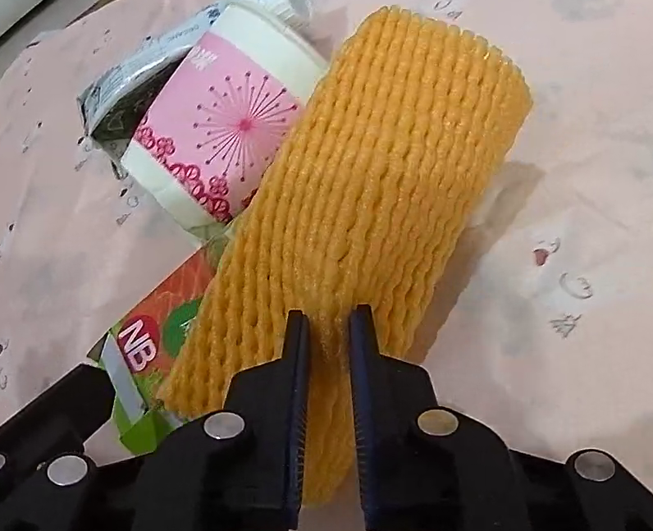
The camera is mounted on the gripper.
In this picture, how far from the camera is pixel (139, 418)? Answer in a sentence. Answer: From the viewpoint of this photo, pixel (139, 418) is 6.3 inches away.
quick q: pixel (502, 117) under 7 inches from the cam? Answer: yes
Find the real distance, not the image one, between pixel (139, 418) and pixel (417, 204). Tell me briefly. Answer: Between pixel (139, 418) and pixel (417, 204), the distance is 4.5 inches.
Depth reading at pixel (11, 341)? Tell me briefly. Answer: The camera is separated from pixel (11, 341) by 9.1 inches.
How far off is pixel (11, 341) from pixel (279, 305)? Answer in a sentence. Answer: The direct distance between pixel (279, 305) and pixel (11, 341) works out to 7.3 inches.
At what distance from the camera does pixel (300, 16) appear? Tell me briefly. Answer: The scene depth at pixel (300, 16) is 8.7 inches.
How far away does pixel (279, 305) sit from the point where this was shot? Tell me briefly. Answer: Pixel (279, 305) sits 5.2 inches from the camera.
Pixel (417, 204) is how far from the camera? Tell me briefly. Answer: Pixel (417, 204) is at a depth of 5.0 inches.
